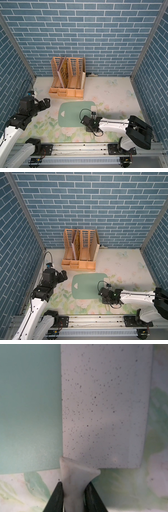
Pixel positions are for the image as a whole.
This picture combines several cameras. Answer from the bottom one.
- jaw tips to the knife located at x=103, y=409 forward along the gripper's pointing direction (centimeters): 1.7
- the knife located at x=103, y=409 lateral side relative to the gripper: right
